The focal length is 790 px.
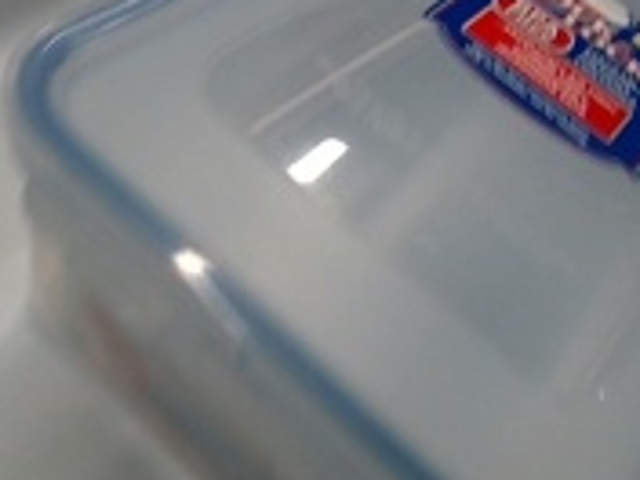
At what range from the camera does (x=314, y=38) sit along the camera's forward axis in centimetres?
14.9

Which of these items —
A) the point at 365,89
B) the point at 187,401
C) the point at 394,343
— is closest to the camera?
the point at 394,343

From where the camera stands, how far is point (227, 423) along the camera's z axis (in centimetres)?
17.1

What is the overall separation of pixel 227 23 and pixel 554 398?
0.282 feet

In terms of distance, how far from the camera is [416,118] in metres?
0.145

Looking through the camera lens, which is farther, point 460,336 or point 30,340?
point 30,340

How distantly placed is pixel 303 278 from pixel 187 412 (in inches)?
2.45

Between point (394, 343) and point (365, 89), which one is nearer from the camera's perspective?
point (394, 343)

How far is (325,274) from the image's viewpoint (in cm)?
12.4

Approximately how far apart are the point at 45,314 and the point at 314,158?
0.252 feet

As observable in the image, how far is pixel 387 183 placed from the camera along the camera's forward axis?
0.135 m

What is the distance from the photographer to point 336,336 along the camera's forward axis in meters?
0.119

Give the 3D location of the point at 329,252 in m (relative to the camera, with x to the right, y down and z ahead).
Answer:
(0.001, 0.002, 0.126)

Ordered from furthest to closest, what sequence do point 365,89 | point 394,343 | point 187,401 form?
1. point 187,401
2. point 365,89
3. point 394,343

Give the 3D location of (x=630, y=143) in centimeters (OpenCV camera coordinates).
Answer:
(6.1, -1.9, 15.8)

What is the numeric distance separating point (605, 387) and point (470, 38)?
0.073m

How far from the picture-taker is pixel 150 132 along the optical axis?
12.8 centimetres

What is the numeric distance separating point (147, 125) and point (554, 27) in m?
0.091

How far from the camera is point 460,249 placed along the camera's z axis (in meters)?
0.133

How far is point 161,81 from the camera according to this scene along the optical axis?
0.134 m

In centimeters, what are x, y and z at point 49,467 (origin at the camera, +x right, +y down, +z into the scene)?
(-5.4, 4.5, 15.2)

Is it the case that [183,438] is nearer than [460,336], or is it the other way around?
[460,336]
